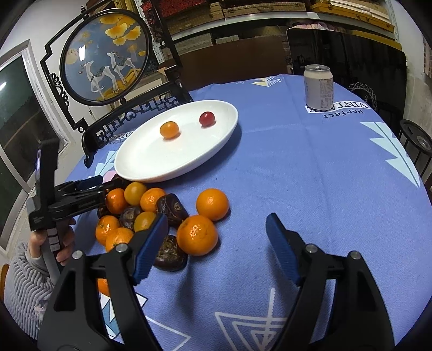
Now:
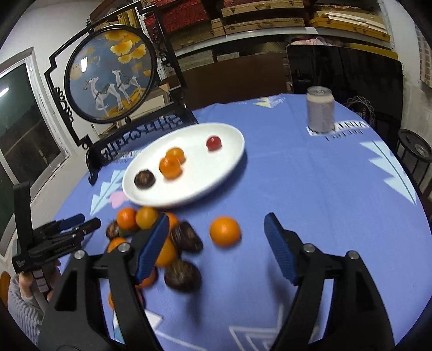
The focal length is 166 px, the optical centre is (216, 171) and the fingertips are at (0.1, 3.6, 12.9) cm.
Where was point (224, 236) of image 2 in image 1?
[211, 208]
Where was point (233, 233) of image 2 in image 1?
[221, 205]
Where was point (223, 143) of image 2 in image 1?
[217, 118]
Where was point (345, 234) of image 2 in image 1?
[342, 214]
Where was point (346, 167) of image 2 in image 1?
[345, 144]
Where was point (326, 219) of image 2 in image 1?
[322, 197]
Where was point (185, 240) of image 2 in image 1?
[171, 214]
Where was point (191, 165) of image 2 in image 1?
[183, 139]
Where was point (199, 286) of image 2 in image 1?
[185, 266]
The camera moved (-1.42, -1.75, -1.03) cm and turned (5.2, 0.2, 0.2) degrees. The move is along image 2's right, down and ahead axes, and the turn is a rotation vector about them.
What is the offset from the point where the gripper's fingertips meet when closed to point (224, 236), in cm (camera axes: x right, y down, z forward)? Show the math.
Same point in image 1: (211, 208)
Lens distortion: small
Corrected for the turn = (211, 208) rotated by (-5.2, -0.2, -0.2) degrees = (210, 224)
Disparity in x = 210 - 224 = -14 px
Pixels from centre = 210 - 216 = -6 px
Depth = (focal length * move right - pixels from centre * move ahead) / disparity = (166 * (-1.42) - (-6) * (-1.03)) / (-14) = (-235.72 - 6.18) / (-14) = -241.9 / (-14) = 17.3 cm
Right of the camera ~ 1.0 cm
Down from the camera ~ 7.1 cm
Offset = (right, down, depth) - fingertips = (1.0, 7.1, 17.3) - (0.1, 3.6, 12.9) = (0.9, 3.5, 4.4) cm
Would the fingertips close on that exact spot? no
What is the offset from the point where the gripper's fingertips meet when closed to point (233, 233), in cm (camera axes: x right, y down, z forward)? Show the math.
Same point in image 1: (221, 205)
Lens distortion: too large to triangulate
Depth ~ 17.3 cm
Right of the camera ~ 1.9 cm
Down from the camera ~ 6.8 cm
Offset = (right, down, depth) - fingertips = (1.9, 6.8, 17.3) - (0.1, 3.6, 12.9) = (1.8, 3.2, 4.4) cm
Would the fingertips close on that exact spot? no
